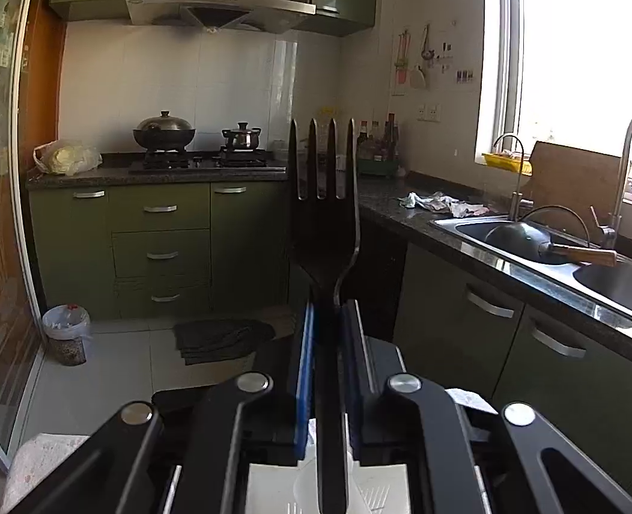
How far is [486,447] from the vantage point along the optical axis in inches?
2.65

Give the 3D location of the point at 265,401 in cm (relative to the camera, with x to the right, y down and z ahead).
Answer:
(-1.2, 3.3, 8.0)

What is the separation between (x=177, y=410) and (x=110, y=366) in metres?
1.708

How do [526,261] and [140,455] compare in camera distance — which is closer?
[140,455]

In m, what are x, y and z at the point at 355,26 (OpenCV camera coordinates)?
(0.224, -1.325, 1.835)

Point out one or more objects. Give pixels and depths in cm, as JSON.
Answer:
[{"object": "black fork", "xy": [324, 212], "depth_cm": 12.9}]

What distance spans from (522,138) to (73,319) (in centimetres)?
214.5

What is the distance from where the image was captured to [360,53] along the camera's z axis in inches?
77.71

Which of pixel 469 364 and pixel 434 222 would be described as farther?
pixel 434 222

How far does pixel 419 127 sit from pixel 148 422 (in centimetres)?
182.9

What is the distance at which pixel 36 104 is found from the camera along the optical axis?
51.77 inches

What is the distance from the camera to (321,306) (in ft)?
0.410

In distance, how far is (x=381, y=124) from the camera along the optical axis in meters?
1.923

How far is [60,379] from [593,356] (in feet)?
5.969

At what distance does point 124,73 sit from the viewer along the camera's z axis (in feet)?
5.561

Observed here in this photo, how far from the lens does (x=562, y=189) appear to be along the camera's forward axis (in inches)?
39.32

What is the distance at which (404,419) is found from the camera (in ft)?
0.245

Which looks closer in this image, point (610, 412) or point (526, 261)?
point (610, 412)
